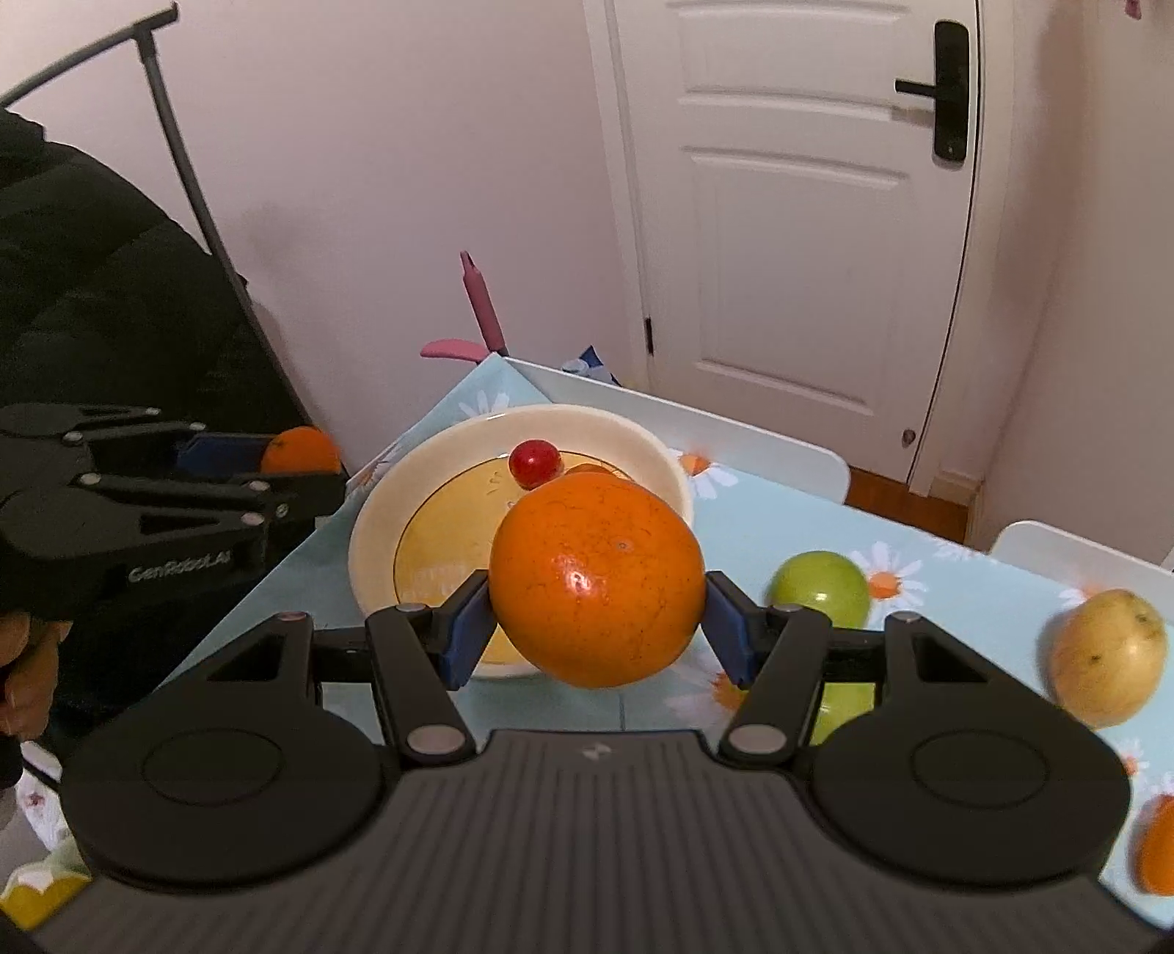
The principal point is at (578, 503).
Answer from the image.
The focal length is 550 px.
Determine the vector, in inches, from the camera's origin to the green apple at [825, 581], with components along x right, y down, z forward. (4.2, 2.4, 9.1)
